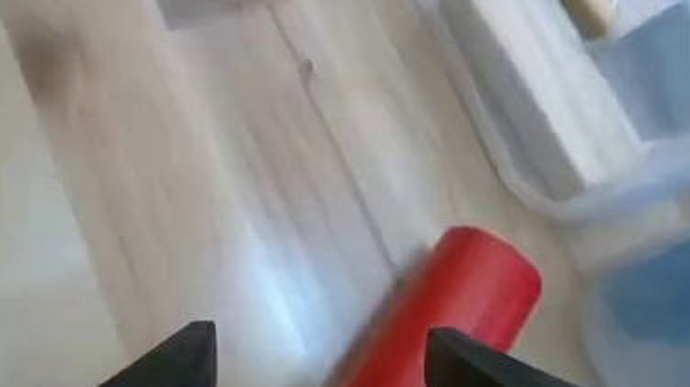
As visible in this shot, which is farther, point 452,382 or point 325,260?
point 325,260

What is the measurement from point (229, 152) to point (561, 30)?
0.102 m

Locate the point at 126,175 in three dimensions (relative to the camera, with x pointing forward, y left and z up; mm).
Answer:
(158, 59, 5)

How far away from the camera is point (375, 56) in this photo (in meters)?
0.190

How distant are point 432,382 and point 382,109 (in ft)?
0.329

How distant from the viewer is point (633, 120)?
0.199 metres

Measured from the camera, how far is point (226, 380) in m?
0.148

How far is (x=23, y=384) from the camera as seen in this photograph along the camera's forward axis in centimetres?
13.4

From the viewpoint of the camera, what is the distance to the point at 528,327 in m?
0.175

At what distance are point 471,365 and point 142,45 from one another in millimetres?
132

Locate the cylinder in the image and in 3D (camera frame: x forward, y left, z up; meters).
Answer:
(449, 295), at (0.143, -0.024, -0.024)

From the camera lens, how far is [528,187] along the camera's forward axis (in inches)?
7.30

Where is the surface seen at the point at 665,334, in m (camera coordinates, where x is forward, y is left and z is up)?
(0.169, -0.085, -0.038)

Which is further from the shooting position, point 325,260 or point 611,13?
point 611,13

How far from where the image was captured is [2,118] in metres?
0.153

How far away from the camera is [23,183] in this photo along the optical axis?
0.149m

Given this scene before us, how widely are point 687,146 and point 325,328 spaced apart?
5.25 inches
